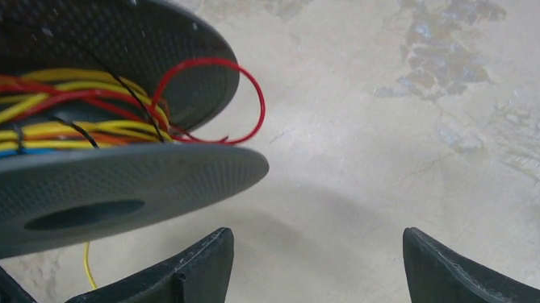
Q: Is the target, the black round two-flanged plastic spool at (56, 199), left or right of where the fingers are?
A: left
